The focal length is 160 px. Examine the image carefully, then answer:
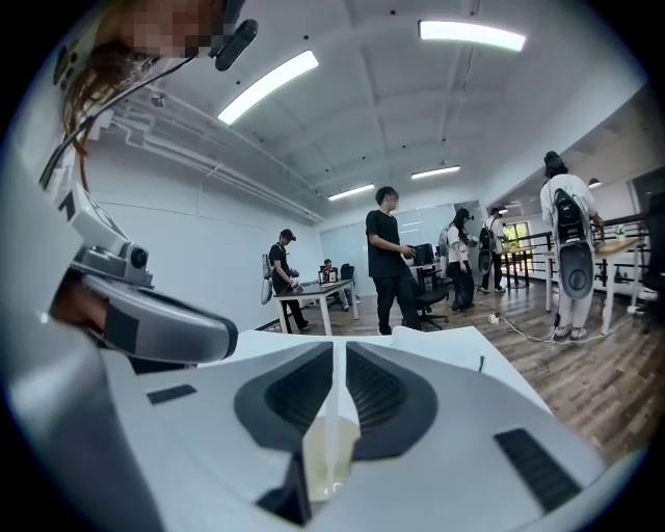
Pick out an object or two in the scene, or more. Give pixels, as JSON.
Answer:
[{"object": "cup", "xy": [324, 461]}, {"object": "toothbrush handle", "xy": [334, 395]}]

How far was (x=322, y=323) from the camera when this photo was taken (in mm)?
3039

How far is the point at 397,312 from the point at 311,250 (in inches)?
131.73

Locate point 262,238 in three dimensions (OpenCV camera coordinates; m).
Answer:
(-1.657, -0.588, 3.347)

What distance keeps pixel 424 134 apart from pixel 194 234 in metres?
5.318

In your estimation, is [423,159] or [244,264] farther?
[423,159]

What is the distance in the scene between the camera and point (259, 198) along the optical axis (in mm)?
3322

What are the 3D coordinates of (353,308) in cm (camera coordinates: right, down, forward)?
(34.2, 81.8, 286.7)

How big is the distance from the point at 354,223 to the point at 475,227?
389.6cm

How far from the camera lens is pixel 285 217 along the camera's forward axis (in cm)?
414.0

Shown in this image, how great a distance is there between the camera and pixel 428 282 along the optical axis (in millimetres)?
4063

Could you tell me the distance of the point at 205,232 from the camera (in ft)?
7.169

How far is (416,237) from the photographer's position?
4.507 m

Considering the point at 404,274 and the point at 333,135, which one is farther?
the point at 333,135

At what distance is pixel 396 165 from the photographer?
411.3 centimetres

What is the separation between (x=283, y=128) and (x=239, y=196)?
5.467 feet

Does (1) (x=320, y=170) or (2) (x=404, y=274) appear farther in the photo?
(1) (x=320, y=170)

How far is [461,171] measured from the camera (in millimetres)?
3824
